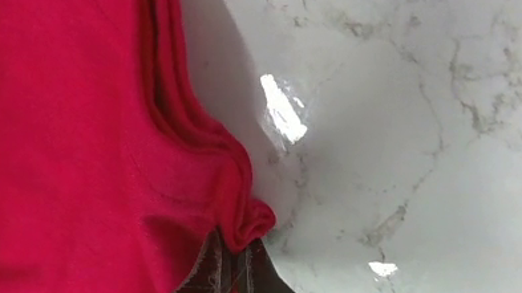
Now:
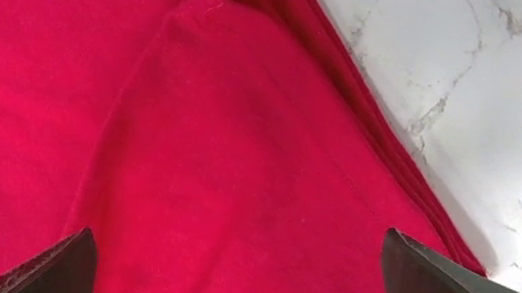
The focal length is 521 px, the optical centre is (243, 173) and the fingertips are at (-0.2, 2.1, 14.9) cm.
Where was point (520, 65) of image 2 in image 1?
[493, 168]
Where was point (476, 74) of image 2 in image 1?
[439, 178]
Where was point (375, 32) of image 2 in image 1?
[313, 130]
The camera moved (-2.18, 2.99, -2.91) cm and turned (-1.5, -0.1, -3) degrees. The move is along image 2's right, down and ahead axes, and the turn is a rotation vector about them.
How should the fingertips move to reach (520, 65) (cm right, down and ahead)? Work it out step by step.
Same point in image 1: (493, 168)
Lens distortion: small
Corrected for the turn = (493, 168) rotated by (1.5, 0.1, 3) degrees = (494, 167)
Parallax in y = 167 − 65 = 102 px
Pixels from centre = 167 − 173 = -6 px
Depth = (focal length × move down − pixels from centre × move ahead) / parallax = (521 × 2.99 − (-6) × (-2.91)) / 102 = (1557.79 − 17.46) / 102 = 1540.33 / 102 = 15.1 cm
Right of the camera = (x − centre x) × depth / focal length = (520 − 243) × 15.1 / 521 = 8.0 cm
Down from the camera = (y − centre y) × depth / focal length = (65 − 173) × 15.1 / 521 = -3.1 cm
Offset = (right, down, depth) − fingertips = (8.0, -3.1, 15.1) − (-0.2, 2.1, 14.9) = (8.2, -5.2, 0.2) cm
If I closed now, would that point be between the fingertips? no
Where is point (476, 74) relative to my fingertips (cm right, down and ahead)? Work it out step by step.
Same point in image 1: (439, 178)
Lens distortion: small
Corrected for the turn = (439, 178) rotated by (1.5, 0.1, 3) degrees = (440, 175)
Parallax in y = 175 − 74 = 101 px
Pixels from centre = 175 − 173 = 2 px
Depth = (focal length × move down − pixels from centre × move ahead) / parallax = (521 × 2.99 − 2 × (-2.91)) / 101 = (1557.79 − (-5.82)) / 101 = 1563.61 / 101 = 15.5 cm
Right of the camera = (x − centre x) × depth / focal length = (476 − 243) × 15.5 / 521 = 6.9 cm
Down from the camera = (y − centre y) × depth / focal length = (74 − 173) × 15.5 / 521 = -2.9 cm
Offset = (right, down, depth) − fingertips = (6.9, -2.9, 15.5) − (-0.2, 2.1, 14.9) = (7.1, -5.0, 0.6) cm
If I closed now, would that point be between the fingertips? no
